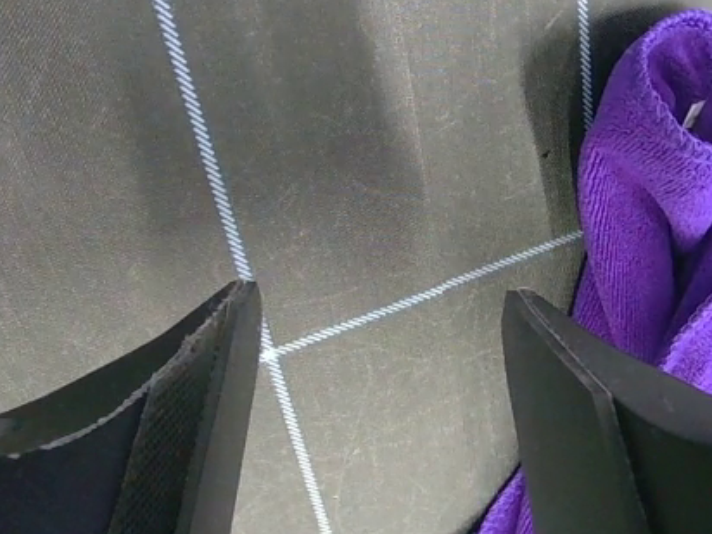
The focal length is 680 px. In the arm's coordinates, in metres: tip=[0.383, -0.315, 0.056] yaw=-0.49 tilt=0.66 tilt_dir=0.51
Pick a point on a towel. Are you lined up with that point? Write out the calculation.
Towel: pixel (711, 175)
Going straight down, the gripper lands at: (325, 237)
Gap right in the image ≈ 0.090 m
Gap up in the image ≈ 0.020 m
Image right, in the arm's axes = (cos(yaw), sin(yaw)) = (cos(-0.49), sin(-0.49)) = (0.882, -0.471)
Image up, in the arm's axes = (-sin(yaw), cos(yaw)) = (0.471, 0.882)
Move = gap right × image right + gap up × image up = 0.090 × (0.882, -0.471) + 0.020 × (0.471, 0.882) = (0.089, -0.025) m
Goal = tip + move = (0.383, -0.315) + (0.089, -0.025) = (0.472, -0.340) m
Length of the move = √(0.089² + (-0.025)²) = 0.092 m
Lined up (within 0.02 m)? 0.092 ≥ 0.02, so no
